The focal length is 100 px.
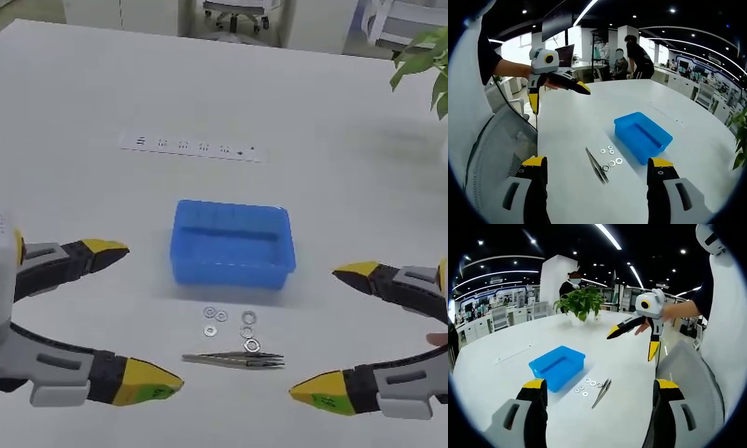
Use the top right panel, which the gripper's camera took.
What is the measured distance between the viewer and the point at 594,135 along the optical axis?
324mm

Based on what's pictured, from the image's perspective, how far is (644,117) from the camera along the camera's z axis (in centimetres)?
33.3

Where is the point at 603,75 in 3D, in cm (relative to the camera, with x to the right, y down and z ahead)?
(14.4, -92.5, 245.1)

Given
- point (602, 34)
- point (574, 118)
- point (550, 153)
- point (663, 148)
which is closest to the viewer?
point (663, 148)

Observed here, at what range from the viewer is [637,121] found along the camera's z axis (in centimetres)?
35.9

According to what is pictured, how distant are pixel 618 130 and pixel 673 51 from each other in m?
7.62

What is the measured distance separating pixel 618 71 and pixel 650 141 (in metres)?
2.18

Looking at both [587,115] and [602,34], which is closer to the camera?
[587,115]

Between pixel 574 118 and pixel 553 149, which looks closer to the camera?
pixel 553 149

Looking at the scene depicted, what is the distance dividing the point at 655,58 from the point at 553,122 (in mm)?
6462

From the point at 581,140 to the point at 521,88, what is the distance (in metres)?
4.62

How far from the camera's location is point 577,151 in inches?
10.62

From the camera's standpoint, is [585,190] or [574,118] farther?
[574,118]

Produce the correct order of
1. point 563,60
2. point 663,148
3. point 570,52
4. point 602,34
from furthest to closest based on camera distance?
point 602,34 > point 563,60 > point 570,52 > point 663,148

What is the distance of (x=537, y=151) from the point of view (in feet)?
0.83

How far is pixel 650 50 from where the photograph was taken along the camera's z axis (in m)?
4.29

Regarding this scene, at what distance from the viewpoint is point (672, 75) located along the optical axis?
6.572 feet

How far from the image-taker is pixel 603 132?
336mm

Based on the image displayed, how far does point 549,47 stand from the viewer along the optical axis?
3.21 meters

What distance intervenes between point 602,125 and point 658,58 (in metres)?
6.59

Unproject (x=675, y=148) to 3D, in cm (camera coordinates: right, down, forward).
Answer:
(27.1, 12.4, 25.2)

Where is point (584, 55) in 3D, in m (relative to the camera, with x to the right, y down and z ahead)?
(-0.588, -2.469, 3.900)

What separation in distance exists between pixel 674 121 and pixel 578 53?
442.8 centimetres
